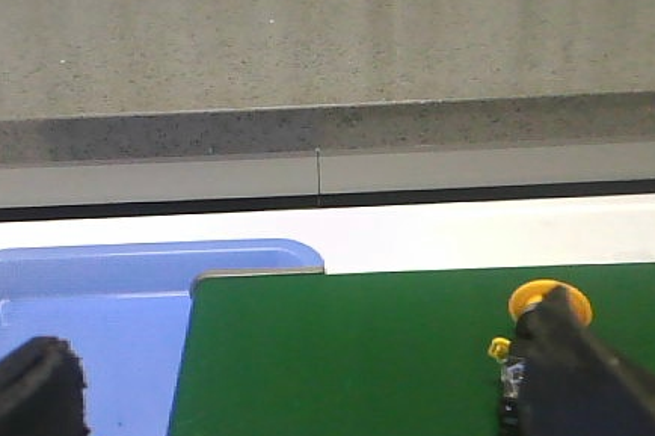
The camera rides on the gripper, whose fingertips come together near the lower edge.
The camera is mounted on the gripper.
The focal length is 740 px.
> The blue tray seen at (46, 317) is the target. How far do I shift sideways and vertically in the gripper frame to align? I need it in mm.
left 170, down 177
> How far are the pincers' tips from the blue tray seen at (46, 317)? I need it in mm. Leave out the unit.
436
